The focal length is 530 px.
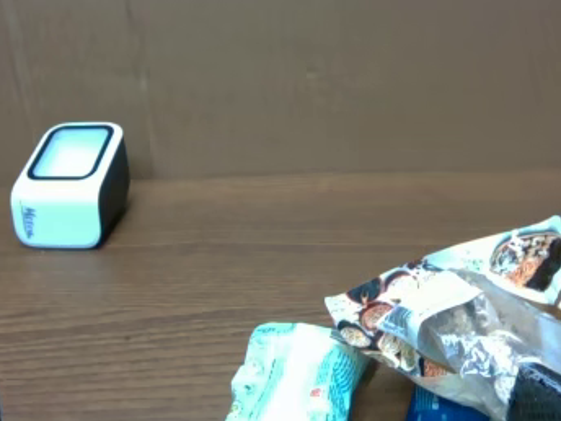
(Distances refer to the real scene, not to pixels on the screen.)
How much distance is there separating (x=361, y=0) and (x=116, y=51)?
0.271 metres

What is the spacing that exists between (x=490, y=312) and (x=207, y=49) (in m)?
0.427

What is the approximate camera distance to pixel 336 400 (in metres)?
0.278

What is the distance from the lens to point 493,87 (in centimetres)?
58.7

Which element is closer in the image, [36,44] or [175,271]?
[175,271]

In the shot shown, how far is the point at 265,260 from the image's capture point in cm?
46.8

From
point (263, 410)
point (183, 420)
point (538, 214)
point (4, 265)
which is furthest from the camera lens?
point (538, 214)

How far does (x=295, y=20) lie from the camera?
55.9 cm

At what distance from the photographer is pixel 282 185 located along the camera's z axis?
2.000ft

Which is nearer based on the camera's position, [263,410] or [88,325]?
[263,410]

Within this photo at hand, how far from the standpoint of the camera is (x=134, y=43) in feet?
1.873

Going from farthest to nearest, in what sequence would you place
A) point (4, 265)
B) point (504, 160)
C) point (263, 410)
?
1. point (504, 160)
2. point (4, 265)
3. point (263, 410)

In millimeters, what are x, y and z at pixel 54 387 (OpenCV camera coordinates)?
(-148, 116, 340)

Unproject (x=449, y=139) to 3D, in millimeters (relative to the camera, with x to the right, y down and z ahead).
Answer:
(192, -81, 614)

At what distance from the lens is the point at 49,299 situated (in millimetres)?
427

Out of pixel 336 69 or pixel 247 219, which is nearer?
pixel 247 219

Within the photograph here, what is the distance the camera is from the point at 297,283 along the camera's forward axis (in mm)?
436

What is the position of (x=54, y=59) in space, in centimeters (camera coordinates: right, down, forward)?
(-25.7, -17.1, 58.0)

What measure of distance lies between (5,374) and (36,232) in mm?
171

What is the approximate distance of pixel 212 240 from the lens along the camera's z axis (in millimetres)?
501

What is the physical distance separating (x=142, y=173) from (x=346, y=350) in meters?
0.413

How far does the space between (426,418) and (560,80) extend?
0.455 m

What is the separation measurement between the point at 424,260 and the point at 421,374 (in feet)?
0.262
